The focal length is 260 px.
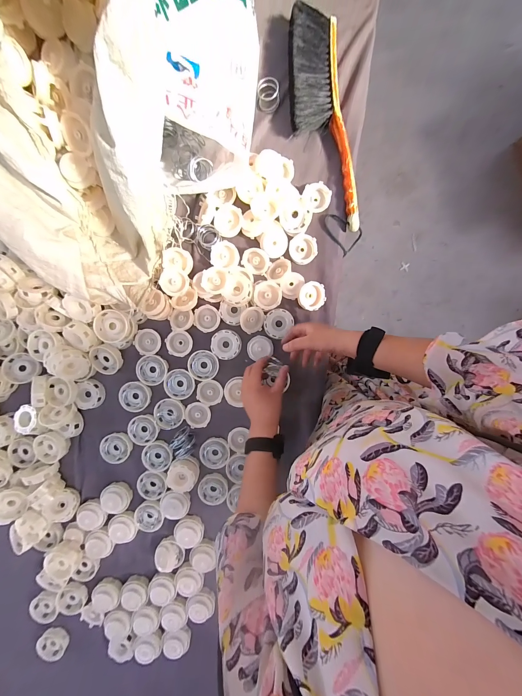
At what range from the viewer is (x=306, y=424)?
0.520 metres

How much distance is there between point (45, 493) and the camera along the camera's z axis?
1.659 feet

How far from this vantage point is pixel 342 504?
8.95 inches

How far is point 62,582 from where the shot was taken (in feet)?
1.823

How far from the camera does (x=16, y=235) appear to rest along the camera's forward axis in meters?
0.367

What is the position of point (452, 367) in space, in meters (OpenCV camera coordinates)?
(0.217, 0.022, 0.294)

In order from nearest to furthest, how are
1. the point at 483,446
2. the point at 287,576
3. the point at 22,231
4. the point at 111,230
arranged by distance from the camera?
the point at 483,446
the point at 287,576
the point at 22,231
the point at 111,230

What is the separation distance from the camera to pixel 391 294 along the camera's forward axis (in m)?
1.024

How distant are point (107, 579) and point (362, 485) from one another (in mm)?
666

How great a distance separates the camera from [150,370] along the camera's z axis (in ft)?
1.737

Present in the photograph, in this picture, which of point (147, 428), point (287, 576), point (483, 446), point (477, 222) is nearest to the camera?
point (483, 446)

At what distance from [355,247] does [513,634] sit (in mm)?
1080

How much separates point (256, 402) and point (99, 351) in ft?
1.109

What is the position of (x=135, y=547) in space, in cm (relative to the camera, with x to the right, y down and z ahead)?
(-27.3, 43.5, 56.5)

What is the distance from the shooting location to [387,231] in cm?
100.7

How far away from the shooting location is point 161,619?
55.5 cm

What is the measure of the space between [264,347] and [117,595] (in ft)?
2.022

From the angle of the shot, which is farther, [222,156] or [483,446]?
[222,156]

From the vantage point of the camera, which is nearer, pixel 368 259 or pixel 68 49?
pixel 68 49

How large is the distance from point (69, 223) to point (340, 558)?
55.7 cm

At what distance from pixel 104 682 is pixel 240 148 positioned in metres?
1.256

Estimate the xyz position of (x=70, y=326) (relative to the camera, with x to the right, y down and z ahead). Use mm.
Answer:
(-351, -40, 479)
